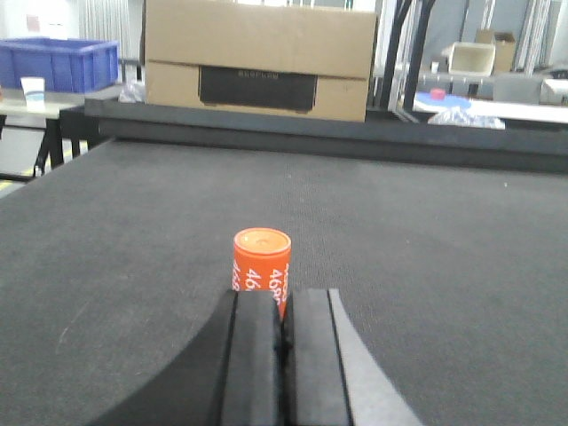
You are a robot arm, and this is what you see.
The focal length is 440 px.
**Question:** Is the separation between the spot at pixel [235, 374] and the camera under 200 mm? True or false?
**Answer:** True.

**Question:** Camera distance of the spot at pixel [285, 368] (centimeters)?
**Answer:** 8.4 cm.

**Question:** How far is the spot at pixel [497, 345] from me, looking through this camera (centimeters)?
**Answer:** 37.4 cm.

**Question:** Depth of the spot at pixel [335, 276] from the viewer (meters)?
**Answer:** 0.468 m.

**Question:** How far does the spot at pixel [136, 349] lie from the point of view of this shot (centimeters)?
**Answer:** 34.2 cm.

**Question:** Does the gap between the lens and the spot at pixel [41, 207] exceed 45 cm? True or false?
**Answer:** True.

